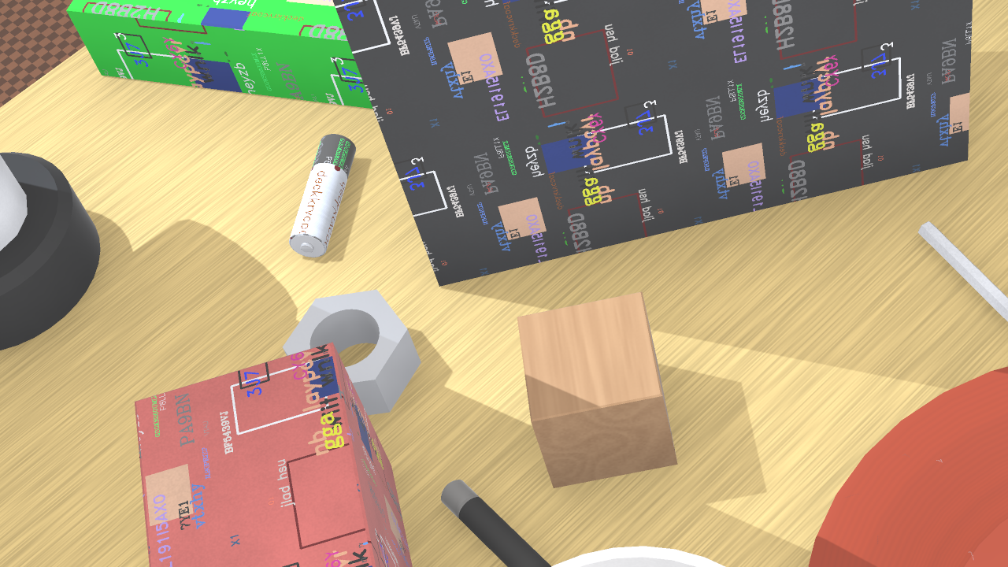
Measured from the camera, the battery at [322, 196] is 0.63 m away.
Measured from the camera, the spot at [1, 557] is 0.57 m away.
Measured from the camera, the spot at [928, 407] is 0.52 m away.
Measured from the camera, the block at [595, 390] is 0.52 m away.
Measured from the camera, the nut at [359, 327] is 0.59 m away.
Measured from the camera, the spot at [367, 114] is 0.67 m away.
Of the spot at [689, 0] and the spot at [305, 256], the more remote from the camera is the spot at [305, 256].
